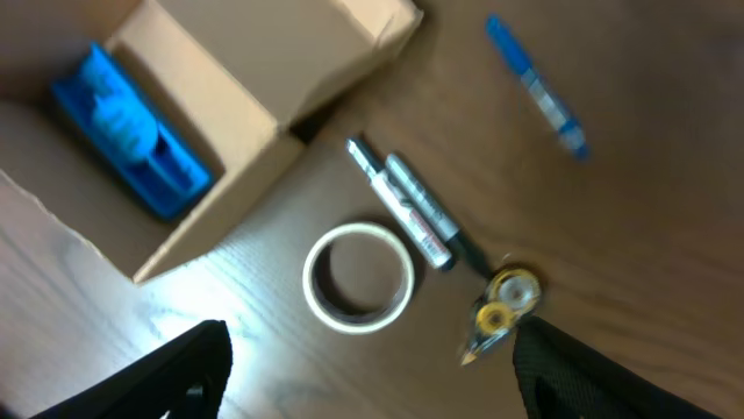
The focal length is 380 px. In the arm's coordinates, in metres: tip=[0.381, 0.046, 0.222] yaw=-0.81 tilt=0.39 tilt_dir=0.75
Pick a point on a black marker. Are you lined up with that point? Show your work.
Black marker: at (466, 249)
Spot straight below the gripper: (368, 238)
Error right in the image ≈ 0.083 m
Error up in the image ≈ -0.009 m
Image right, in the arm's axes = (cos(yaw), sin(yaw)) = (cos(-0.81), sin(-0.81)) = (0.689, -0.724)
Image up, in the arm's axes = (-sin(yaw), cos(yaw)) = (0.724, 0.689)
Move = error right × image right + error up × image up = 0.083 × (0.689, -0.724) + (-0.009) × (0.724, 0.689) = (0.051, -0.066) m
Goal = tip + move = (0.381, 0.046) + (0.051, -0.066) = (0.432, -0.020) m
Distance to move = √(0.051² + (-0.066)²) = 0.083 m
Lined up (within 0.02 m)? 0.083 ≥ 0.02, so no
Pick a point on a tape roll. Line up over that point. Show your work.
Tape roll: at (347, 324)
Spot straight below the gripper: (368, 238)
Error right in the image ≈ -0.018 m
Error up in the image ≈ -0.068 m
Image right, in the arm's axes = (cos(yaw), sin(yaw)) = (cos(-0.81), sin(-0.81)) = (0.689, -0.724)
Image up, in the arm's axes = (-sin(yaw), cos(yaw)) = (0.724, 0.689)
Move = error right × image right + error up × image up = -0.018 × (0.689, -0.724) + (-0.068) × (0.724, 0.689) = (-0.062, -0.034) m
Goal = tip + move = (0.381, 0.046) + (-0.062, -0.034) = (0.319, 0.012) m
Distance to move = √((-0.062)² + (-0.034)²) = 0.071 m
Lined up before moving (within 0.02 m)? 0.071 ≥ 0.02, so no
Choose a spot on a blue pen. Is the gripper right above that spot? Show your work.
Blue pen: at (562, 120)
Spot straight below the gripper: (368, 238)
Error right in the image ≈ 0.163 m
Error up in the image ≈ 0.102 m
Image right, in the arm's axes = (cos(yaw), sin(yaw)) = (cos(-0.81), sin(-0.81)) = (0.689, -0.724)
Image up, in the arm's axes = (-sin(yaw), cos(yaw)) = (0.724, 0.689)
Move = error right × image right + error up × image up = 0.163 × (0.689, -0.724) + 0.102 × (0.724, 0.689) = (0.186, -0.048) m
Goal = tip + move = (0.381, 0.046) + (0.186, -0.048) = (0.567, -0.002) m
Distance to move = √(0.186² + (-0.048)²) = 0.192 m
Lined up (within 0.02 m)? 0.192 ≥ 0.02, so no
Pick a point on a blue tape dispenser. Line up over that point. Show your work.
Blue tape dispenser: at (161, 169)
Spot straight below the gripper: (368, 238)
Error right in the image ≈ -0.168 m
Error up in the image ≈ 0.058 m
Image right, in the arm's axes = (cos(yaw), sin(yaw)) = (cos(-0.81), sin(-0.81)) = (0.689, -0.724)
Image up, in the arm's axes = (-sin(yaw), cos(yaw)) = (0.724, 0.689)
Move = error right × image right + error up × image up = -0.168 × (0.689, -0.724) + 0.058 × (0.724, 0.689) = (-0.074, 0.162) m
Goal = tip + move = (0.381, 0.046) + (-0.074, 0.162) = (0.307, 0.208) m
Distance to move = √((-0.074)² + 0.162²) = 0.178 m
Lined up before moving (within 0.02 m)? 0.178 ≥ 0.02, so no
